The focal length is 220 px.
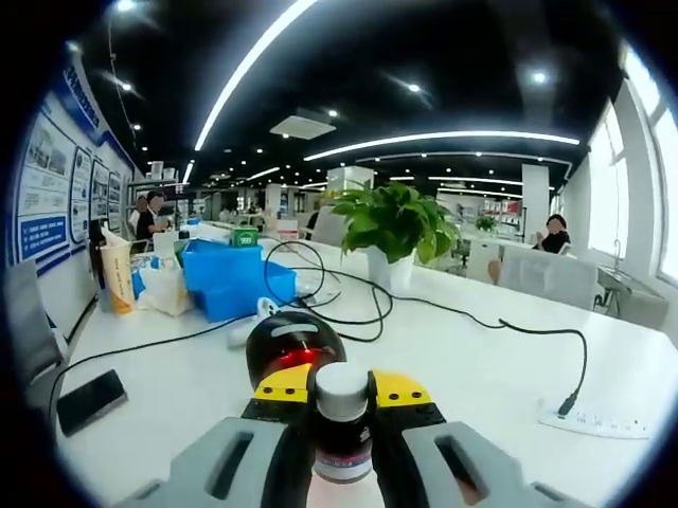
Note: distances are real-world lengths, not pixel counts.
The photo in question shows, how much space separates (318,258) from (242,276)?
22.67 inches

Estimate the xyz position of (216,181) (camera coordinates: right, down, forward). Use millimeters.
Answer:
(-3501, -2121, 4933)

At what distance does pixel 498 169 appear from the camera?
3.940 meters

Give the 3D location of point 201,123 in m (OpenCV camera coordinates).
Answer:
(-2.740, -2.582, 2.912)

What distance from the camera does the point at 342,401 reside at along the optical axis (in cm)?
8.4

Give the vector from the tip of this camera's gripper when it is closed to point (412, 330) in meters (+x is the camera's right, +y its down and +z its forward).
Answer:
(0.118, 0.085, 0.295)

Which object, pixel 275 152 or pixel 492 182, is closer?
pixel 492 182

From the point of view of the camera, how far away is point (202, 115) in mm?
2665

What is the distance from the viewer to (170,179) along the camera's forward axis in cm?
374.1

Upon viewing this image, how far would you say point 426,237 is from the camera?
0.545 metres

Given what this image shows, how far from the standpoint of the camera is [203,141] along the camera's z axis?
3.566m

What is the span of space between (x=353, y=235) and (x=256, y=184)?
531.0 cm

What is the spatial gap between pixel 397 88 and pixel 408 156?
212.0 cm

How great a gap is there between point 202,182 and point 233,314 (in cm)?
624.9

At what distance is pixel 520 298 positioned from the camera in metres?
0.561

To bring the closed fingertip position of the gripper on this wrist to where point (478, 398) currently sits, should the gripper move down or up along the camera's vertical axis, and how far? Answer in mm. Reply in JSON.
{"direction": "down", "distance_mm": 134}

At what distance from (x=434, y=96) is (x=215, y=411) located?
3.567 m

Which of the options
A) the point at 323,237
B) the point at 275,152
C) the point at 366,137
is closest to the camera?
the point at 323,237

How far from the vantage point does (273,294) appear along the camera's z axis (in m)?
0.467

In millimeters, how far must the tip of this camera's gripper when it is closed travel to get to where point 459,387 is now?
232

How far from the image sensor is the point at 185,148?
150.57 inches

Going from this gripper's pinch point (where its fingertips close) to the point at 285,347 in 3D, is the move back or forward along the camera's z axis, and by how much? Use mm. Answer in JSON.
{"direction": "forward", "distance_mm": 24}

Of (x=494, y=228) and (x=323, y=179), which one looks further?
(x=323, y=179)

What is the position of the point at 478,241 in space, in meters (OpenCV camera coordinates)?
(1.659, -0.248, 2.515)

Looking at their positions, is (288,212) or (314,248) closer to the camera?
(314,248)

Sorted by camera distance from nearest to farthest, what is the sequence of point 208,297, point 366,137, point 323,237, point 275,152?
point 208,297 < point 323,237 < point 366,137 < point 275,152

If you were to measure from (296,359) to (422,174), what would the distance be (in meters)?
5.290
